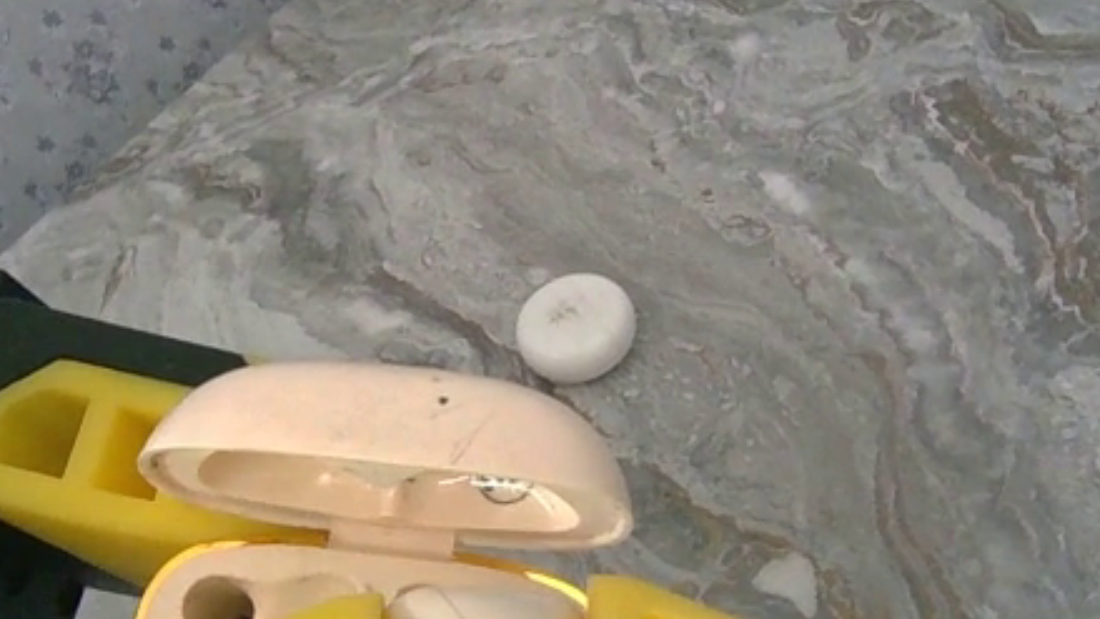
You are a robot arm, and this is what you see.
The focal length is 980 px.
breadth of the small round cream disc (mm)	48
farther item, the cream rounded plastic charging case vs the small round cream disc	small round cream disc
